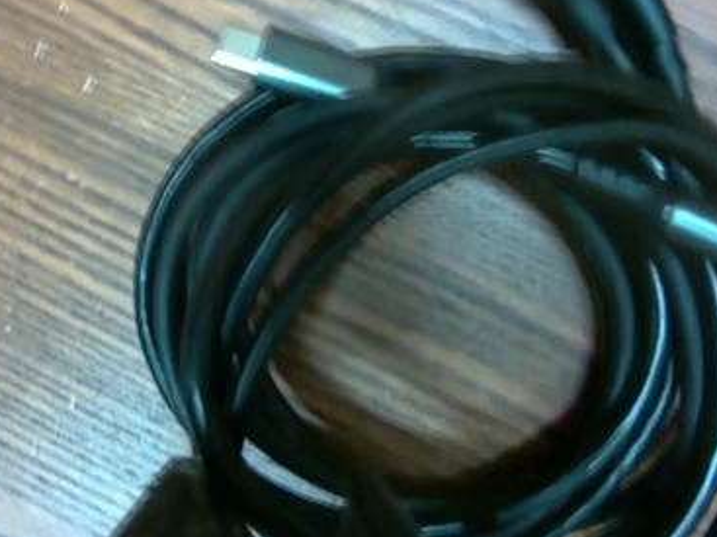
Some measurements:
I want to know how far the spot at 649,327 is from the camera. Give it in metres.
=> About 0.119 m.
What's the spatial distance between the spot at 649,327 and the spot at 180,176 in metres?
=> approx 0.089 m
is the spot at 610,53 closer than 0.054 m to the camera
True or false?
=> False.
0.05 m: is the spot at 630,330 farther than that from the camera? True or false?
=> True.
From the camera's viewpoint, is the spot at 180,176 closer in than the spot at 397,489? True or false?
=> True.
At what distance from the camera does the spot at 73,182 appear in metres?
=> About 0.128 m.
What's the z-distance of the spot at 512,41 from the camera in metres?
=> The spot at 512,41 sits about 0.124 m away.
